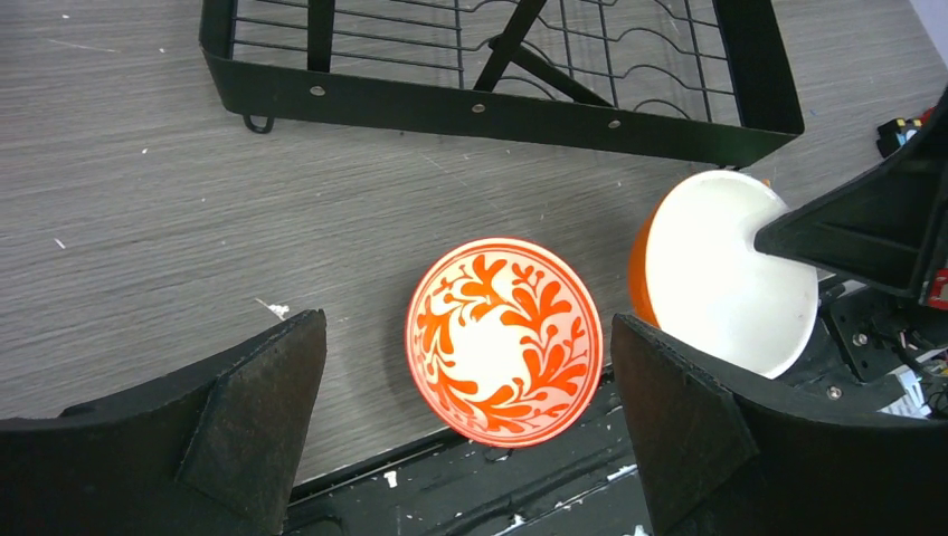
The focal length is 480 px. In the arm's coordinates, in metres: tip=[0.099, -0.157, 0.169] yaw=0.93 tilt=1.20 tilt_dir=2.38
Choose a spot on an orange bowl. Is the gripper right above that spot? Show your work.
Orange bowl: at (502, 323)
Going straight down, the gripper lands at: (406, 365)
Gap right in the image ~ 0.067 m
Gap up in the image ~ 0.034 m
Image right, in the arm's axes = (cos(yaw), sin(yaw)) = (cos(0.93), sin(0.93)) = (0.598, 0.802)
Image up, in the arm's axes = (-sin(yaw), cos(yaw)) = (-0.802, 0.598)
Move = gap right * image right + gap up * image up = 0.067 * (0.598, 0.802) + 0.034 * (-0.802, 0.598) = (0.013, 0.074) m
New position = tip + move = (0.099, -0.157) + (0.013, 0.074) = (0.112, -0.083) m
Distance to move = sqrt(0.013**2 + 0.074**2) = 0.075 m
Lined up (within 0.02 m)? 0.075 >= 0.02, so no
